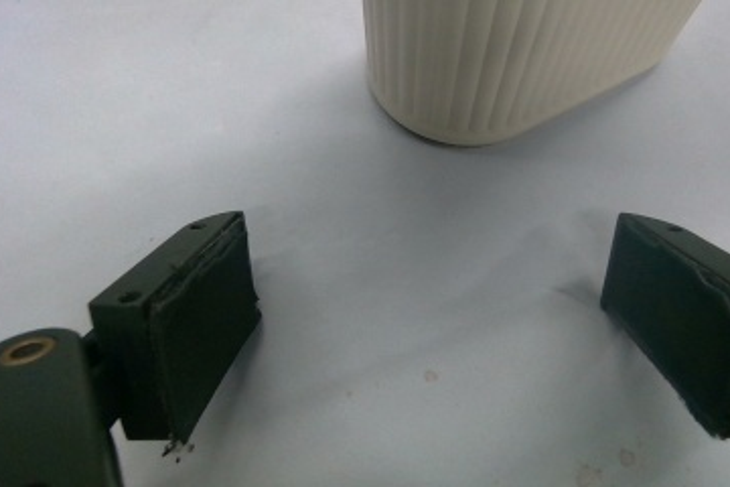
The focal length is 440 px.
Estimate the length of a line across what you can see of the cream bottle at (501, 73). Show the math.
True size ~ 8.0 cm
Edge pixels: (368, 73), (639, 73)
Apparent size = 639 - 368 = 271 px
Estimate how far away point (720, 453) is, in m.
0.09
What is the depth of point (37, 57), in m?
0.13
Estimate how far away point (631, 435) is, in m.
0.09
